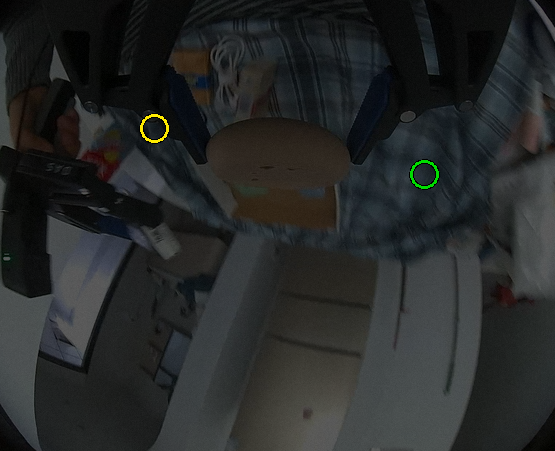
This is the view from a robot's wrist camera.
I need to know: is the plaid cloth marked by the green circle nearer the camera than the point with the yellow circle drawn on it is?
yes
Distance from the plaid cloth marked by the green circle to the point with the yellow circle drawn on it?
About 46.6 cm.
